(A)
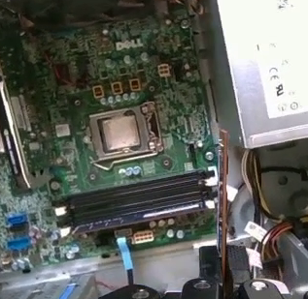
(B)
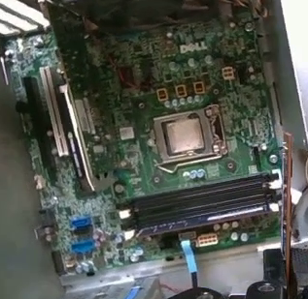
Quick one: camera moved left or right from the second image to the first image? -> Right.
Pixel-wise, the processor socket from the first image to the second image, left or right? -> Right.
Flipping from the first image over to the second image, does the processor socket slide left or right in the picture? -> Right.
